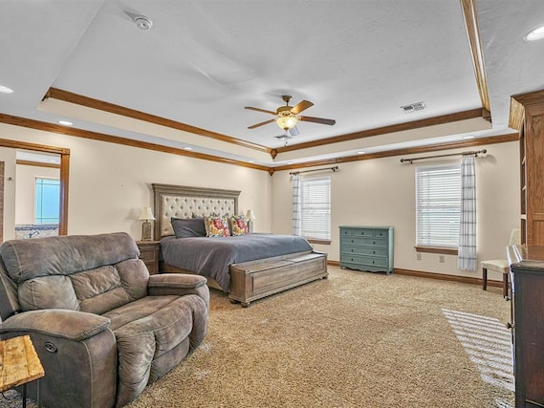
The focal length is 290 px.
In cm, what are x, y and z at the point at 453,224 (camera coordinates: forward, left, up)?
(510, -320, -35)

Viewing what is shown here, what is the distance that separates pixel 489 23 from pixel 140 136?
457cm

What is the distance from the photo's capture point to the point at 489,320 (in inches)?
125

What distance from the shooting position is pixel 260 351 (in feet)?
8.20

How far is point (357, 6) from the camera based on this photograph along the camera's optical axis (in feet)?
6.96

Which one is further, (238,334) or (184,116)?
(184,116)

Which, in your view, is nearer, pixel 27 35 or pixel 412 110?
pixel 27 35

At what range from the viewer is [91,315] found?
1708mm

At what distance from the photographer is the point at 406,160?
18.2 ft

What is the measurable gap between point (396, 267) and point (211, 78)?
4.73m

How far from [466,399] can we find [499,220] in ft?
12.6

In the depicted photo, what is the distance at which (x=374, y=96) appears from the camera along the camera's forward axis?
3821 mm

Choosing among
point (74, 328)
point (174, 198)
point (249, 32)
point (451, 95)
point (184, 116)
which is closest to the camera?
point (74, 328)

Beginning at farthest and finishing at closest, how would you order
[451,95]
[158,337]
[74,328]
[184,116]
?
[184,116]
[451,95]
[158,337]
[74,328]

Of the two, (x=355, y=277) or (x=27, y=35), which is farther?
(x=355, y=277)

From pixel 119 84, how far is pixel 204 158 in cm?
282

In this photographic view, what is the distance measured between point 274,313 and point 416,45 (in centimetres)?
311

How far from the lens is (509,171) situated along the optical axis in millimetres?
4578

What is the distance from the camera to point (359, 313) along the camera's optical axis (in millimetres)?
3401

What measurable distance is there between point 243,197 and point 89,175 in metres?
3.34

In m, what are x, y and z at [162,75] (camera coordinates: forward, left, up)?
(3.23, 1.22, 1.43)

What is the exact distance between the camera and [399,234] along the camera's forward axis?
5655 mm

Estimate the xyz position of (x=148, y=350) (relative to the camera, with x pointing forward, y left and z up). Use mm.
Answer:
(1820, 768, -912)
